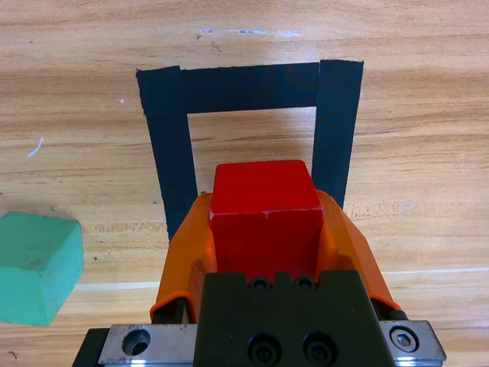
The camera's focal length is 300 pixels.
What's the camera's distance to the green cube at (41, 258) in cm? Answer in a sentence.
The range from the camera to the green cube at (41, 258) is 14.5 cm.
